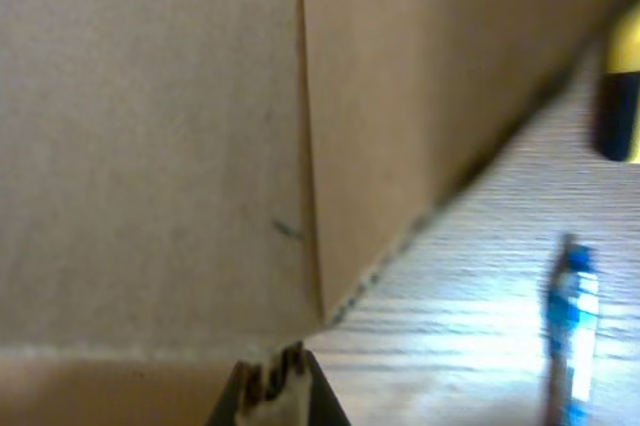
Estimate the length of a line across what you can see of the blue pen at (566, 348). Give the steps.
Actual span ≈ 2.1 cm
Opposite edges: (549, 348), (593, 348)
Apparent span = 593 − 549 = 44 px
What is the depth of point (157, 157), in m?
0.174
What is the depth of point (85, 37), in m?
0.164
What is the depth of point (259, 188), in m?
0.177
